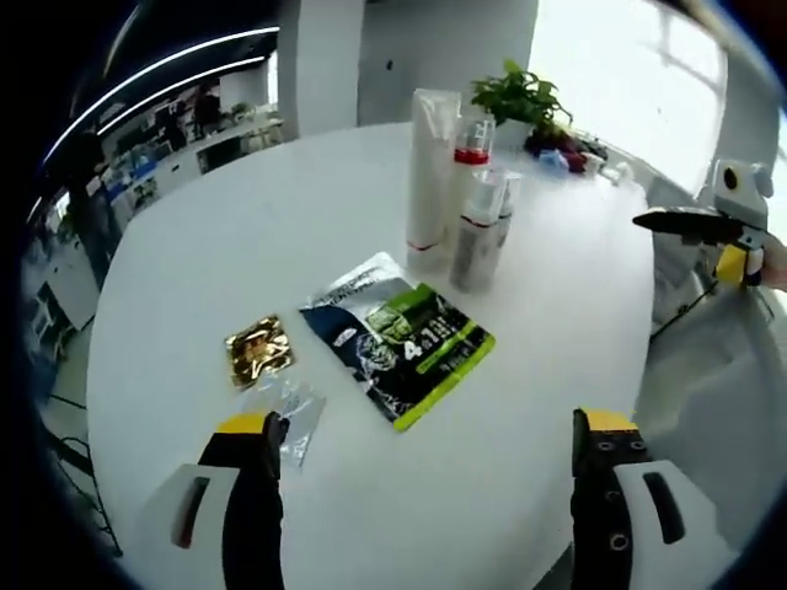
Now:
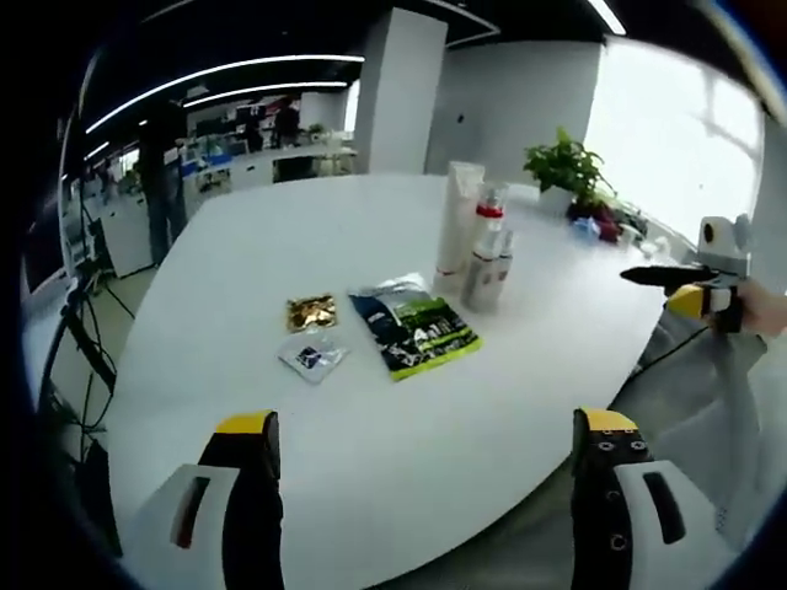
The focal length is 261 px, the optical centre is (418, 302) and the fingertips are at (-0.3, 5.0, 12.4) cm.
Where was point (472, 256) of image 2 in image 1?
[462, 221]
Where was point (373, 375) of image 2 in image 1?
[365, 428]
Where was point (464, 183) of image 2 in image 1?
[436, 119]
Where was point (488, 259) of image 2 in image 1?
[485, 225]
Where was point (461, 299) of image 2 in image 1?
[451, 279]
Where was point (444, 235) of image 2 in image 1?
[415, 195]
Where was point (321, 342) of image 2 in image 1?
[282, 399]
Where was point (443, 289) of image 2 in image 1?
[422, 269]
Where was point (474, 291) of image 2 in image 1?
[469, 269]
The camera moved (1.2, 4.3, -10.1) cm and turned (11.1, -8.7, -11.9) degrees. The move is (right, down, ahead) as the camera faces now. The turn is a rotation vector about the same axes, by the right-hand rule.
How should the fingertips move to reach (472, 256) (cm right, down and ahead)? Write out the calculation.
In image 1: (462, 221)
Lens distortion: small
With the camera's turn undone = (462, 221) rotated by (-11.1, 8.7, 11.9) degrees = (512, 286)
Disparity in x = 512 − 472 = 40 px
Pixels from centre = 512 − 418 = 94 px
Depth = (focal length × move right − pixels from centre × move ahead) / disparity = (261 × 1.2 − 94 × (-10.1)) / 40 = (313.2 − (-949.4)) / 40 = 1262.6 / 40 = 31.6 cm
Right of the camera ≈ 6.7 cm
Down from the camera ≈ -5.7 cm
From the fingertips = (right, down, depth) − fingertips = (6.7, -5.7, 31.6) − (-0.3, 5.0, 12.4) = (7.0, -10.7, 19.2) cm
Between the fingers? no
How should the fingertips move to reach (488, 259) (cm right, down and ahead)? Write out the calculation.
In image 1: (485, 225)
Lens distortion: small
With the camera's turn undone = (485, 225) rotated by (-11.1, 8.7, 11.9) degrees = (536, 294)
Disparity in x = 536 − 488 = 48 px
Pixels from centre = 536 − 418 = 118 px
Depth = (focal length × move right − pixels from centre × move ahead) / disparity = (261 × 1.2 − 118 × (-10.1)) / 48 = (313.2 − (-1191.8)) / 48 = 1505 / 48 = 31.4 cm
Right of the camera ≈ 8.8 cm
Down from the camera ≈ -5.3 cm
From the fingertips = (right, down, depth) − fingertips = (8.8, -5.3, 31.4) − (-0.3, 5.0, 12.4) = (9.1, -10.3, 19.0) cm
Between the fingers? no
